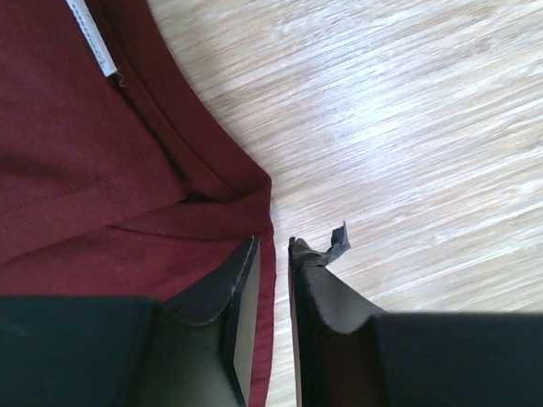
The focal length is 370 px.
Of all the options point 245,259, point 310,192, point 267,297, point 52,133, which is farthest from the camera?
point 267,297

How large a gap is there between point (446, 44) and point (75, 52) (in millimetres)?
140

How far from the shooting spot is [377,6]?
13.5 cm

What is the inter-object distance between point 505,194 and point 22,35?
214mm

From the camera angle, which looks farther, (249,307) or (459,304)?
(459,304)

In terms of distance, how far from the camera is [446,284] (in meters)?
0.200

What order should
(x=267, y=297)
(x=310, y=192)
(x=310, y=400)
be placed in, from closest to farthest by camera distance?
(x=310, y=400)
(x=310, y=192)
(x=267, y=297)

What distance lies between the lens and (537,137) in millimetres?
164

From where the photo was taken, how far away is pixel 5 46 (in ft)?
0.418

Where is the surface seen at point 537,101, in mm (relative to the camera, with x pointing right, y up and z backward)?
(117, 45, -156)

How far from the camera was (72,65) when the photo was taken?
0.429 ft

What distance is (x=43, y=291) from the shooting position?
173mm

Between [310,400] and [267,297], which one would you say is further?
[267,297]

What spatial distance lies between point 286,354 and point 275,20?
17.7cm

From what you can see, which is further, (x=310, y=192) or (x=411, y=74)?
(x=310, y=192)

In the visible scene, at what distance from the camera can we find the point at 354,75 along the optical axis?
0.145 meters

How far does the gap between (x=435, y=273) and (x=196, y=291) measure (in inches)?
5.96

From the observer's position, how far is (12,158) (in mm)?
143

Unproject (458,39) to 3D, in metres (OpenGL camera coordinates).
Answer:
(0.075, 0.065, -0.142)

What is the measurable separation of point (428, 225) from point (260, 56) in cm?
11.4

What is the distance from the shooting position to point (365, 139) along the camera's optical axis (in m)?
0.158

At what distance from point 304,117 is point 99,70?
7.9 cm

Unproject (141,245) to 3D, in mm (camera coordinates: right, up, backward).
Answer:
(-58, -19, -164)
